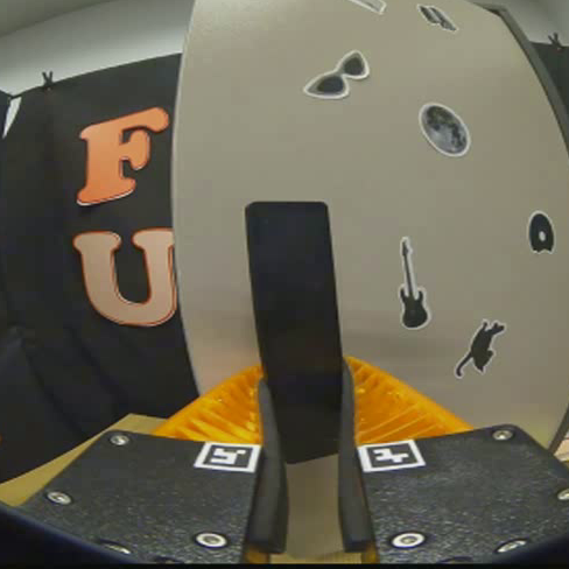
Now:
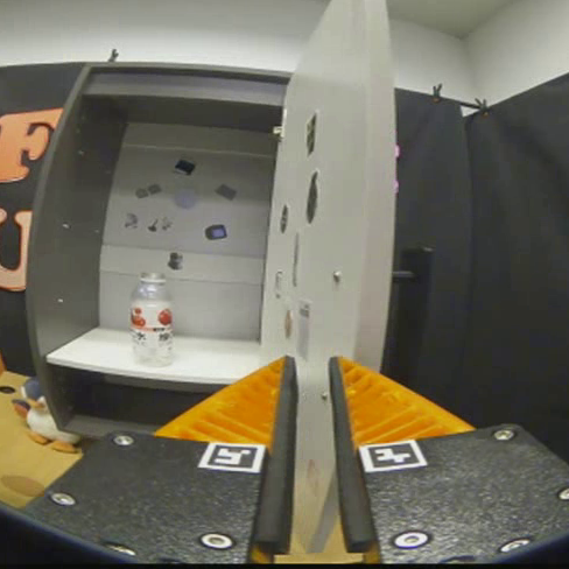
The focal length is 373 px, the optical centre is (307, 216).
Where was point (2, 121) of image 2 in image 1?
[87, 134]
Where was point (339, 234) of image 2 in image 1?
moved
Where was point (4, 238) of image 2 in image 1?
[122, 266]
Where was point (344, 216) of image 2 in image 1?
moved
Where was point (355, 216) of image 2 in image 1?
moved
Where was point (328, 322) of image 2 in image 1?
moved
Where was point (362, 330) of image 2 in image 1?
moved
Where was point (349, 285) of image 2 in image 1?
moved
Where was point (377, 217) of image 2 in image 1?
moved
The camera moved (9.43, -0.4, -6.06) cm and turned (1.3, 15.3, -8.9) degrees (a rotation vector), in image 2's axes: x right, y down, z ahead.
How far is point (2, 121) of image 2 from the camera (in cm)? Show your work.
In image 1: (87, 134)
Lens distortion: too large to triangulate
Depth ≈ 46.1 cm
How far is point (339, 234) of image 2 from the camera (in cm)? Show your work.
In image 1: it moved, so can't triangulate
Depth ≈ 9.1 cm
